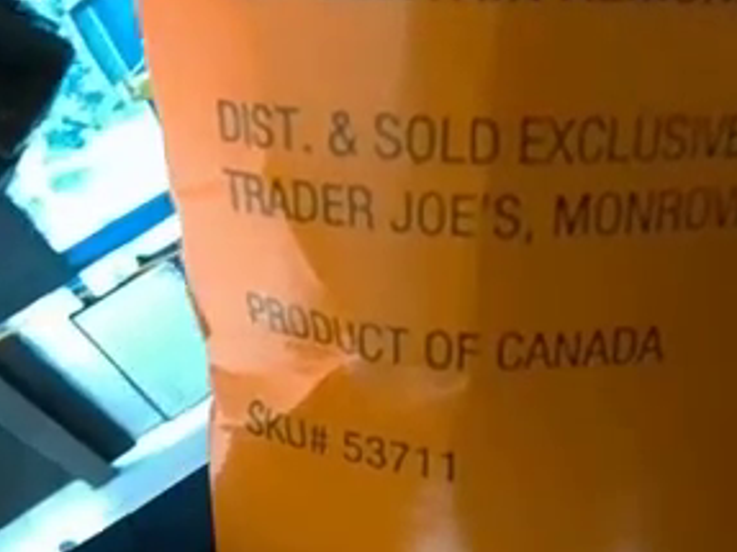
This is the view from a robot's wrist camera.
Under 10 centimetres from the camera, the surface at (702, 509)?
yep
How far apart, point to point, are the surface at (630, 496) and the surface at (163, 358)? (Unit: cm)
408.7 centimetres
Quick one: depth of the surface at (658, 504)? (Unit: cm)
6.0 centimetres
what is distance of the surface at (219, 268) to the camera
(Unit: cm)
6.4 centimetres
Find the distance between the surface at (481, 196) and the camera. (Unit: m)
0.053 metres
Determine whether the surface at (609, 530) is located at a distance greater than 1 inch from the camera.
yep
